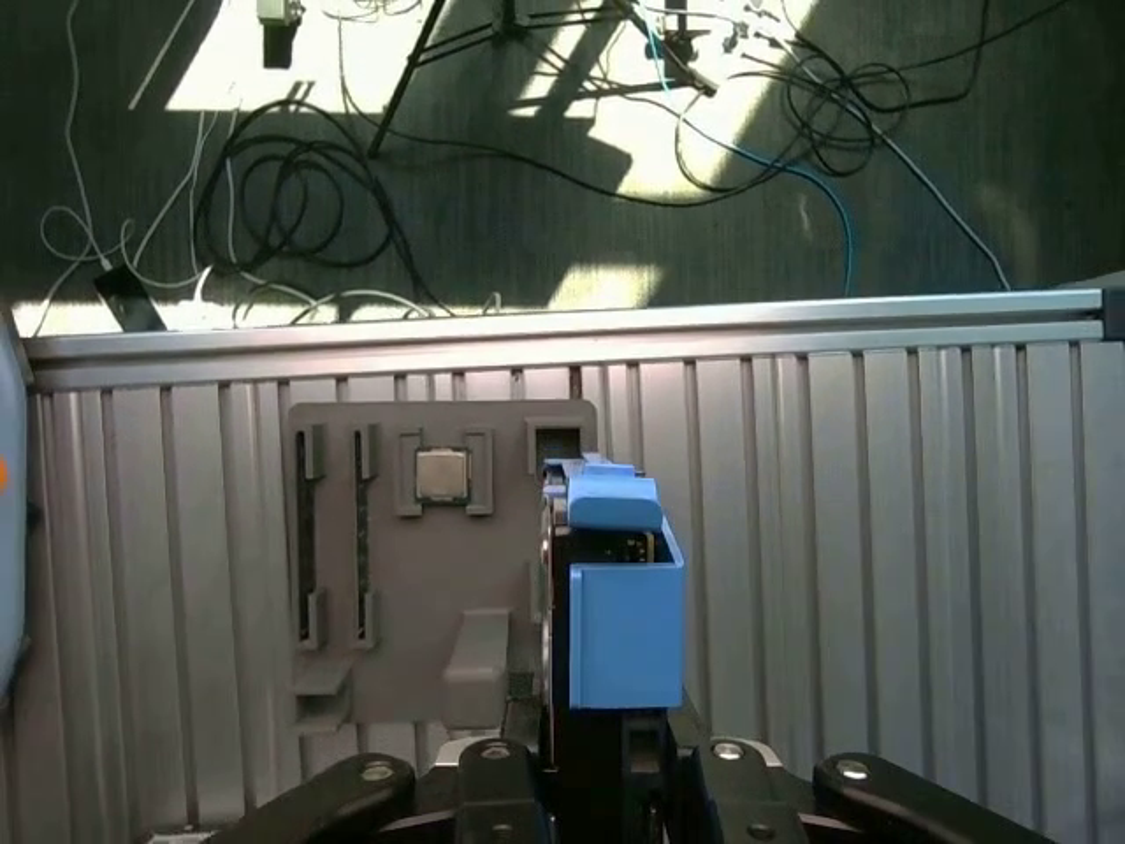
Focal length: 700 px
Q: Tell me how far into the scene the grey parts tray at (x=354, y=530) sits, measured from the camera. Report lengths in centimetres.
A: 44.7 centimetres
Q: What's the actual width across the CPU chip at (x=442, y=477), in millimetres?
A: 34 millimetres
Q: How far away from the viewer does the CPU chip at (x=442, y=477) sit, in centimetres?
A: 45.7 centimetres
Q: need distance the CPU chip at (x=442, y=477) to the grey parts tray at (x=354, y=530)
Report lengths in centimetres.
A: 6.5 centimetres
